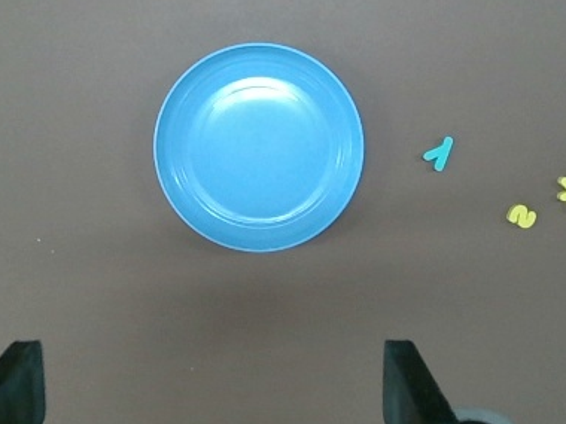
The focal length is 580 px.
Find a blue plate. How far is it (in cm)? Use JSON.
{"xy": [258, 130], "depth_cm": 55.8}
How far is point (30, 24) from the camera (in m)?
0.566
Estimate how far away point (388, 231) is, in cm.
56.9
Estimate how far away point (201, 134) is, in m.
0.560
